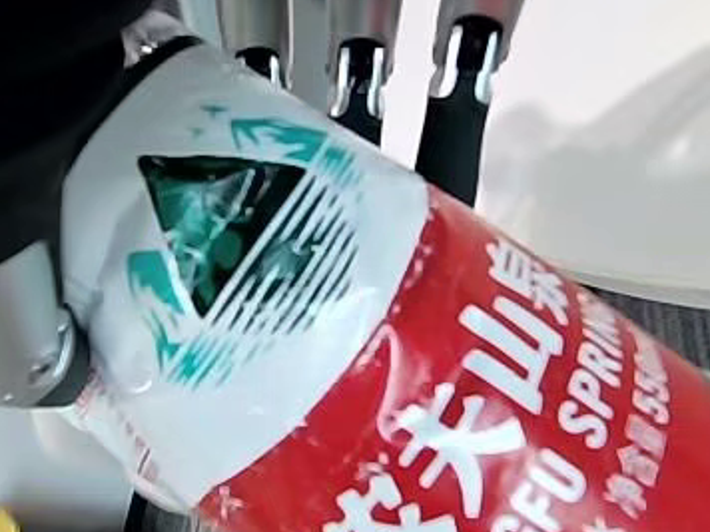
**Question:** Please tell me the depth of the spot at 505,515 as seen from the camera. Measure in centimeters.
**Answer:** 8.0

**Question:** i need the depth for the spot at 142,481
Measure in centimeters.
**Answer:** 9.2

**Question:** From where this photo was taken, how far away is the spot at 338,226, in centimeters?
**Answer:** 7.9

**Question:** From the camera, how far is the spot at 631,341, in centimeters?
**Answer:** 9.1

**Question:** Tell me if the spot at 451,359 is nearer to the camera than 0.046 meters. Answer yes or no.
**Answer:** no

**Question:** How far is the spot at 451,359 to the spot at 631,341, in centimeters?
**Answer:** 2.7

